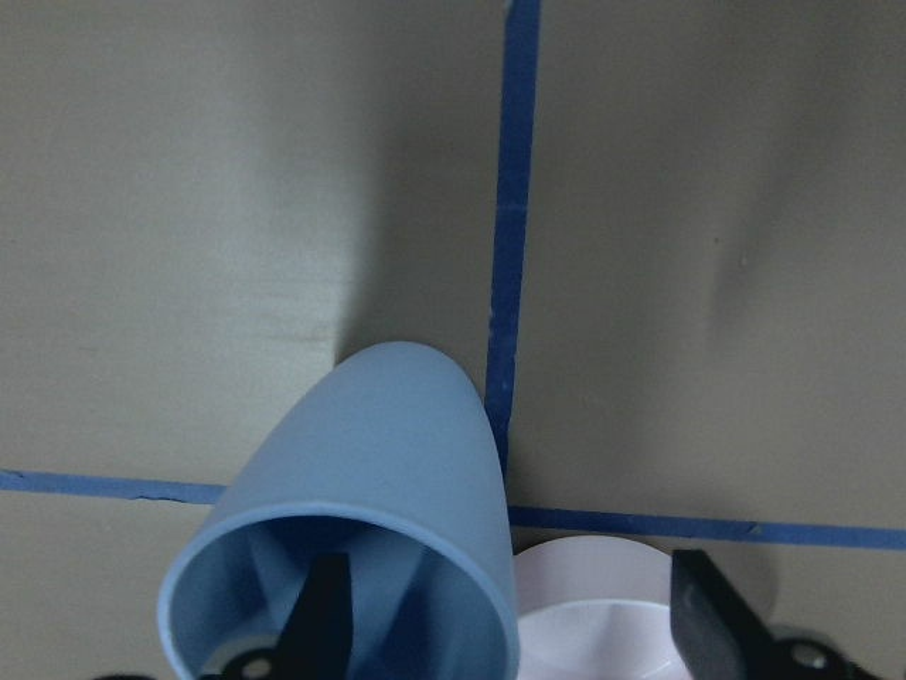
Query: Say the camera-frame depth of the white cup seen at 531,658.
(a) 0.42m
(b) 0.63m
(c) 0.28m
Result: (c) 0.28m
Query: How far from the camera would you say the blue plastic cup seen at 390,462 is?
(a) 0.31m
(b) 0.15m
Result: (b) 0.15m
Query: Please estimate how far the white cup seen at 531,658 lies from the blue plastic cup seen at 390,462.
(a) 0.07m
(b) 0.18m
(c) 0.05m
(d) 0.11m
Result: (b) 0.18m
